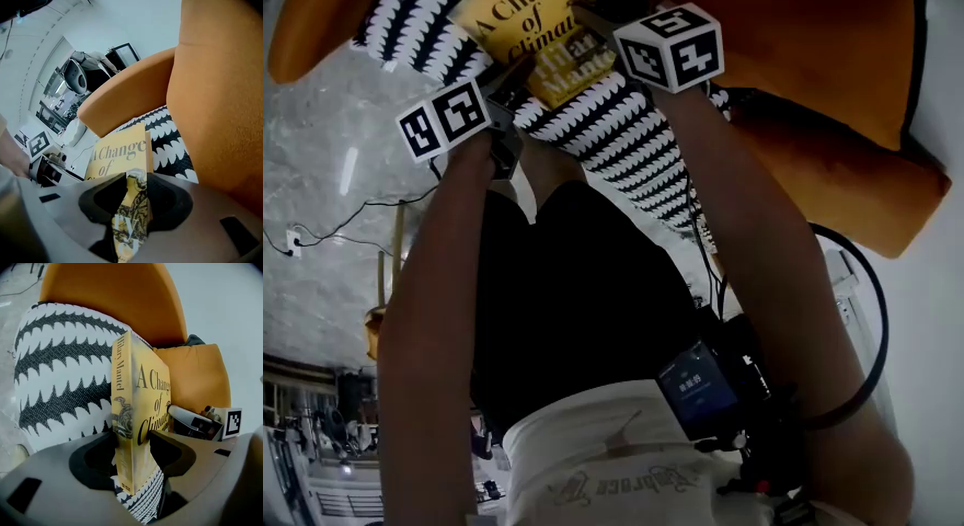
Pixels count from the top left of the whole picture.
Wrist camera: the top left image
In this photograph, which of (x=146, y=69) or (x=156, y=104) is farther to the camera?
(x=156, y=104)

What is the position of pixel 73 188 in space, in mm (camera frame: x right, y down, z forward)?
(-51, 49, 50)

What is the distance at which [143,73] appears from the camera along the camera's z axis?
0.206 metres

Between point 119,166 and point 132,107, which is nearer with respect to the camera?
point 119,166

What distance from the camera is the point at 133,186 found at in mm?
99

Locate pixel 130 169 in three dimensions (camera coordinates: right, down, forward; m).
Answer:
(-0.002, 0.058, 0.113)

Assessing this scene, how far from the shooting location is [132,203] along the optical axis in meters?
0.090

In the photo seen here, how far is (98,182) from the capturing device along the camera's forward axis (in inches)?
2.68

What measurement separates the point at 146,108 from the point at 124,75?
0.142 meters

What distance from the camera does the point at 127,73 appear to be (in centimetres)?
22.4

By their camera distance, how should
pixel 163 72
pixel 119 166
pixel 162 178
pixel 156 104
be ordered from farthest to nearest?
pixel 156 104 > pixel 163 72 > pixel 119 166 > pixel 162 178

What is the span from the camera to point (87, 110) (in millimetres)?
300

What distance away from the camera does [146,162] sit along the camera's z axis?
0.352 feet

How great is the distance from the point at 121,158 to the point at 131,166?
2.4 centimetres

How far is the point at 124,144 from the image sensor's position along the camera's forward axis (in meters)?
0.140

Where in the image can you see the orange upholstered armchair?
(240, 103)

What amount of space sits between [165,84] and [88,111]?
30.9cm

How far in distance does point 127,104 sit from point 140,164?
0.760 feet
